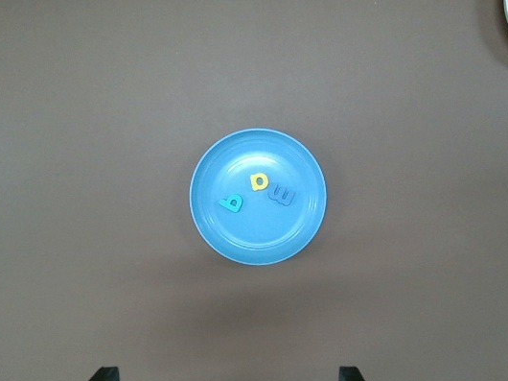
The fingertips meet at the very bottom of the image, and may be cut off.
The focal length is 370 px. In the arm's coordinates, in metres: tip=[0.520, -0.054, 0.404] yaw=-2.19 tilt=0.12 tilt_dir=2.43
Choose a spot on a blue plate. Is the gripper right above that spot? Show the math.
Blue plate: at (261, 226)
Going straight down, the gripper lands at: (250, 219)
Gap right in the image ≈ 0.016 m
Gap up in the image ≈ -0.011 m
Image right, in the arm's axes = (cos(yaw), sin(yaw)) = (cos(-2.19), sin(-2.19)) = (-0.580, -0.814)
Image up, in the arm's axes = (-sin(yaw), cos(yaw)) = (0.814, -0.580)
Move = gap right × image right + gap up × image up = 0.016 × (-0.580, -0.814) + (-0.011) × (0.814, -0.580) = (-0.018, -0.007) m
Target = tip + move = (0.520, -0.054) + (-0.018, -0.007) = (0.502, -0.061) m
Length of the move = √((-0.018)² + (-0.007)²) = 0.019 m
Lined up (within 0.02 m)? 0.019 < 0.02, so yes
